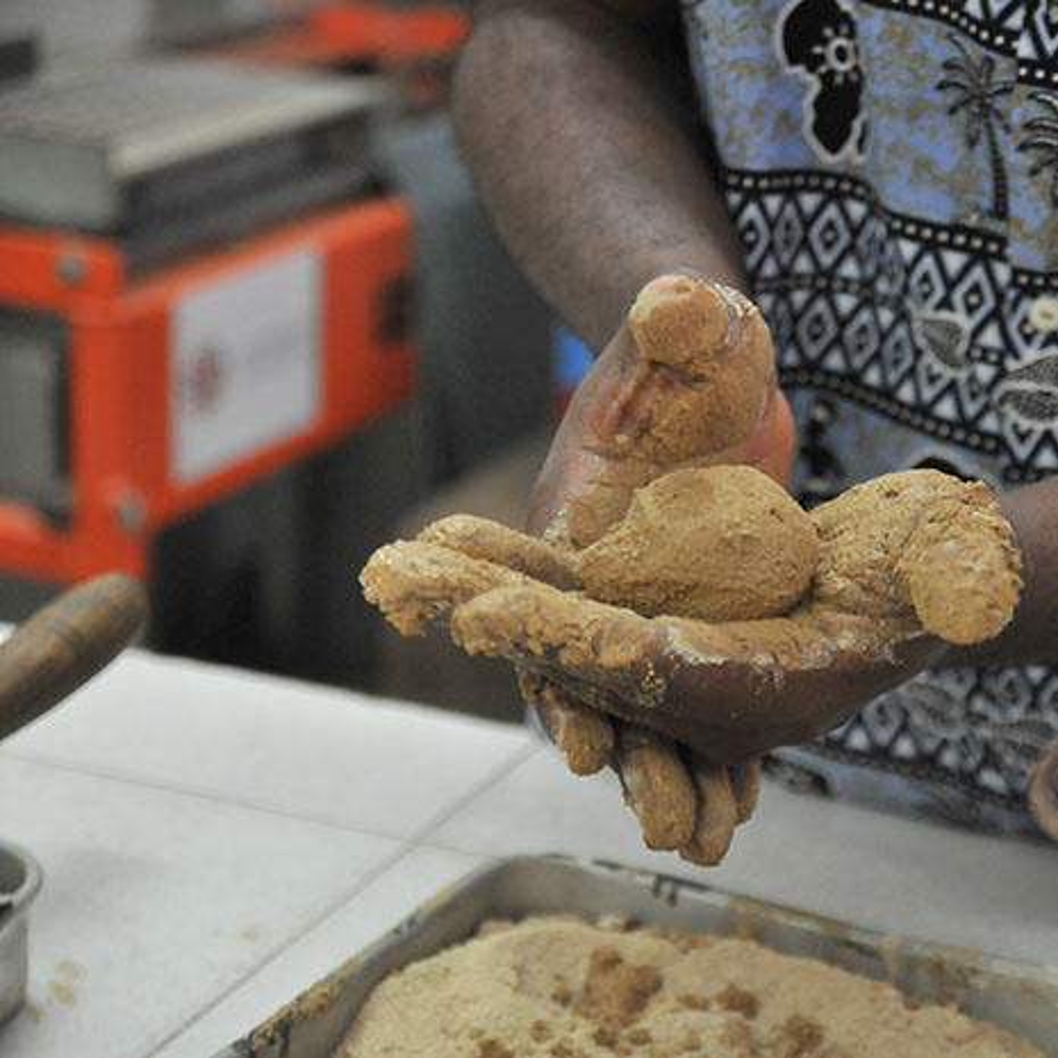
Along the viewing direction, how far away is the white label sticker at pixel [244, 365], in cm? It's 172.0 centimeters away.
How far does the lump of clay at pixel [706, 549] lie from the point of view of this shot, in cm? About 80.3 centimeters from the camera.
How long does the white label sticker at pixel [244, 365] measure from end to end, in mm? It's 154 millimeters long.
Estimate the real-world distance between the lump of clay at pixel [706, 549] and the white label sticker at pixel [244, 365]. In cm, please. They're about 97.3 centimeters apart.
